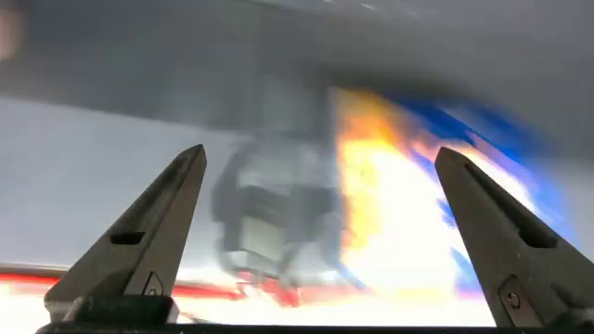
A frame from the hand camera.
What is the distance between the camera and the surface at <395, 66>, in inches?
Estimated at 13.6 inches.
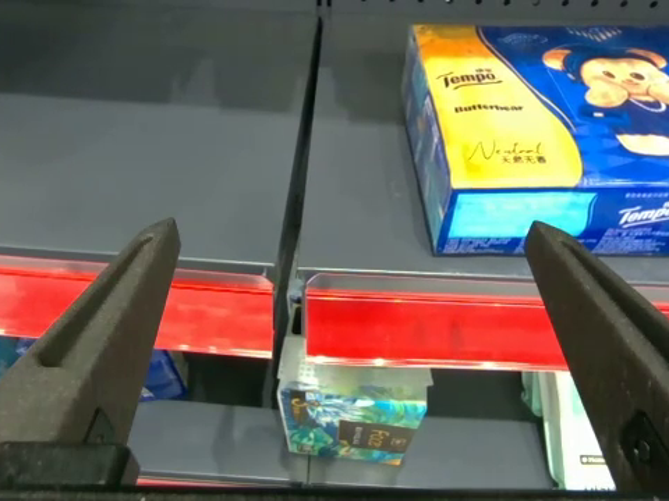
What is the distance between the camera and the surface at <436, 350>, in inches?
Estimated at 9.0 inches.
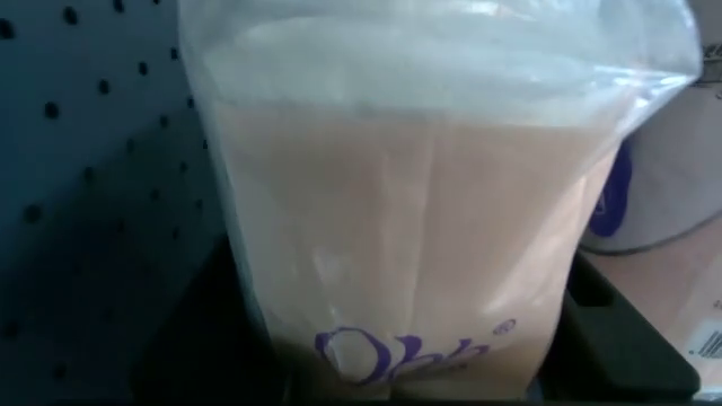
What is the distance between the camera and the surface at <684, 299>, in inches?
Estimated at 6.3 inches.
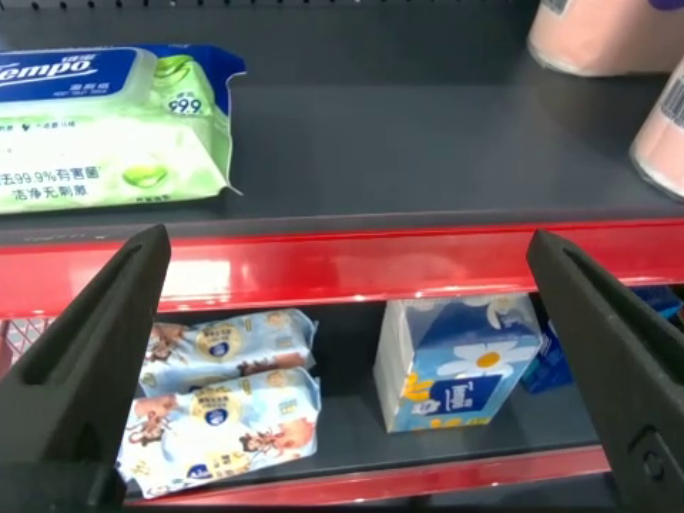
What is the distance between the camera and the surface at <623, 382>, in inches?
Estimated at 3.4 inches.
